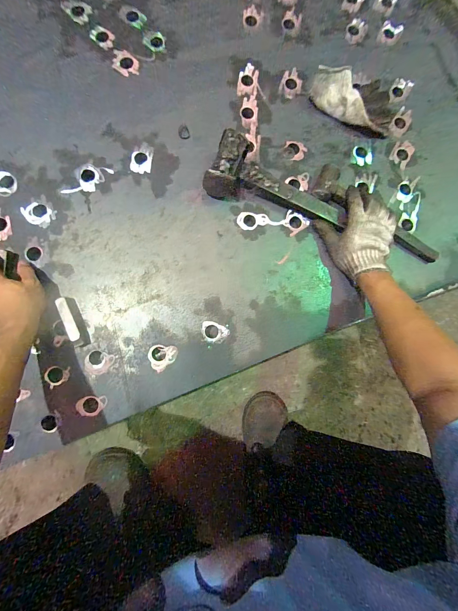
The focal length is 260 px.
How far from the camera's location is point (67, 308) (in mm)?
433

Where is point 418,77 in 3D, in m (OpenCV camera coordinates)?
(0.396, -0.476, 0.542)

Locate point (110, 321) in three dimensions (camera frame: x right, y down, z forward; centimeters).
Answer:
(-20.6, 2.9, 45.5)

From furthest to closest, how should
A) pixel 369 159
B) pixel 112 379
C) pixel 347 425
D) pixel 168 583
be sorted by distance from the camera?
1. pixel 347 425
2. pixel 369 159
3. pixel 112 379
4. pixel 168 583

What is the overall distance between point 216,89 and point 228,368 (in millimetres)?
531

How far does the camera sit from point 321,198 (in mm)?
479

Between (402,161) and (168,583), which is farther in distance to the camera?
(402,161)

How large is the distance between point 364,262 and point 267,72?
429 mm

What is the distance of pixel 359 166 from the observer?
0.52 m

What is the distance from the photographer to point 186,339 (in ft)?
1.52

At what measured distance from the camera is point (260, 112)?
1.679 ft

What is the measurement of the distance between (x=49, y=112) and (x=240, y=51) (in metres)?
0.38

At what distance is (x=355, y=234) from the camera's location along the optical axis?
44.8cm

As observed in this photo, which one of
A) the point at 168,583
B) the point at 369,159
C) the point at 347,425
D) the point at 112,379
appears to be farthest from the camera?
the point at 347,425

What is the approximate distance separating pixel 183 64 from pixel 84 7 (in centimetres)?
20.5

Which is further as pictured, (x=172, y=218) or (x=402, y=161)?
(x=402, y=161)

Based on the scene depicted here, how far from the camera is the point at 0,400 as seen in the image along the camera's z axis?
1.031ft

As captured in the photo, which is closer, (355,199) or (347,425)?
(355,199)

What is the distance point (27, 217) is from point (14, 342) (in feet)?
0.77

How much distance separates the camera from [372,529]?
31.7 cm

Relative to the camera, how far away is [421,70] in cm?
54.2

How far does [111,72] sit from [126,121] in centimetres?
9.9

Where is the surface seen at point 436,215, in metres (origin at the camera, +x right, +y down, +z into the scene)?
(0.408, -0.177, 0.509)
